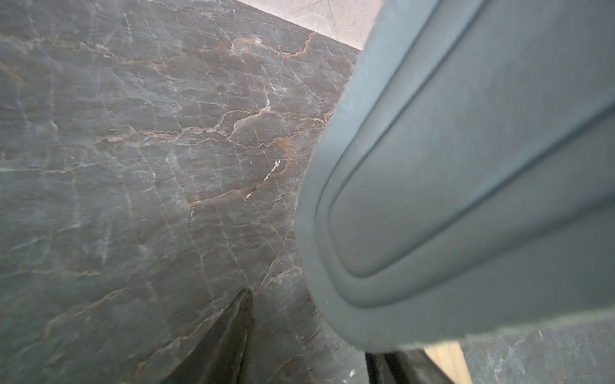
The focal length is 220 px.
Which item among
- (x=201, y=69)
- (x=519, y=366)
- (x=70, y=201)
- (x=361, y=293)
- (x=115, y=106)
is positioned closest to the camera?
(x=361, y=293)

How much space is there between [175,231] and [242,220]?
30 mm

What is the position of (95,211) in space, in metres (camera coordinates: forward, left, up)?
(0.087, 0.085, -0.011)

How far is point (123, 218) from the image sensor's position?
9.0 cm

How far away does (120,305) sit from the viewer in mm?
79

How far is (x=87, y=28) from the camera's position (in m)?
0.115

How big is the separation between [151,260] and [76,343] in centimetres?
2.9

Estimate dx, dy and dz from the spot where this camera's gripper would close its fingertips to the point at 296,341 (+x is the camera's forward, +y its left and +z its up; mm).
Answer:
(5, 5, -19)

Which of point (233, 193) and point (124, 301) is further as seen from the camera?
point (233, 193)

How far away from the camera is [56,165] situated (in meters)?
0.087

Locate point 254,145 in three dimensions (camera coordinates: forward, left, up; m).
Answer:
(0.133, 0.032, 0.022)

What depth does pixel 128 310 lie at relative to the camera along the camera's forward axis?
0.261 feet

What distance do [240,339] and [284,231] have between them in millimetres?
53

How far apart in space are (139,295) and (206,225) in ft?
0.111

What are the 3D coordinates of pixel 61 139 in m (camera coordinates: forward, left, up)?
(0.091, 0.104, 0.018)

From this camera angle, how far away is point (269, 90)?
0.514 feet

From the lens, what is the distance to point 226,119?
13.1cm

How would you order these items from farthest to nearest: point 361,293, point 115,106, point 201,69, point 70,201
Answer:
1. point 201,69
2. point 115,106
3. point 70,201
4. point 361,293

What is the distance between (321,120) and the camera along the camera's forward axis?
0.169 meters

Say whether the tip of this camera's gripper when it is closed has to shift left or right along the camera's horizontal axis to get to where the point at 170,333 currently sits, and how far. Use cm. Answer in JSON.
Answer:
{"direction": "left", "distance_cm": 5.2}

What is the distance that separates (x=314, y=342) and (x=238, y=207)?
2.86 inches

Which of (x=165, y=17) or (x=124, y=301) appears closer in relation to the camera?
(x=124, y=301)

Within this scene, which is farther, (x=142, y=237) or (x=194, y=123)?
(x=194, y=123)

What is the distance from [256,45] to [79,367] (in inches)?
7.49

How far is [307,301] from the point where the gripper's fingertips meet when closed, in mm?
15

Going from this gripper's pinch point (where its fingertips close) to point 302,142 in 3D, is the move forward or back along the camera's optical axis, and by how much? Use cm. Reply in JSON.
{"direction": "forward", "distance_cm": 5.6}

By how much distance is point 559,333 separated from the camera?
20.0 centimetres
